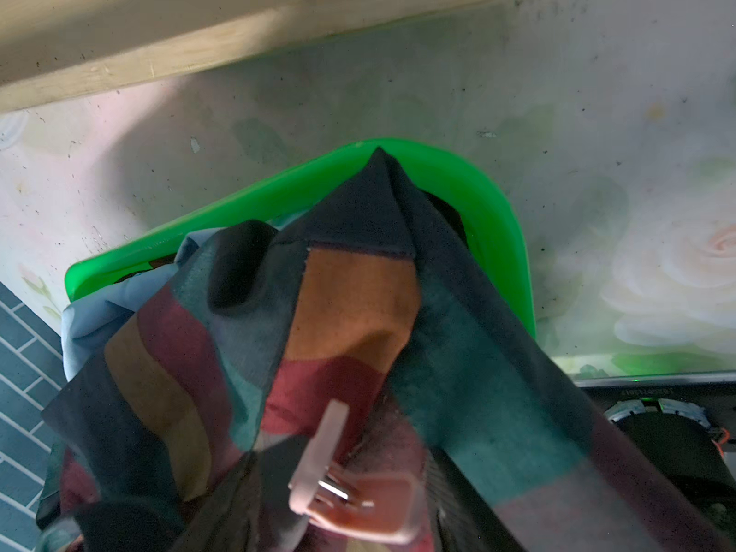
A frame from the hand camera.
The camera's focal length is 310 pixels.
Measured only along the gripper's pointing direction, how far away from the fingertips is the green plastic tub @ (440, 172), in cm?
7.3
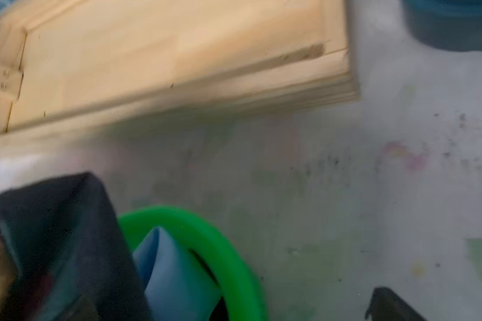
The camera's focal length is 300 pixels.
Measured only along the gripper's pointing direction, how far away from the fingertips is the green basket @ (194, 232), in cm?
6.8
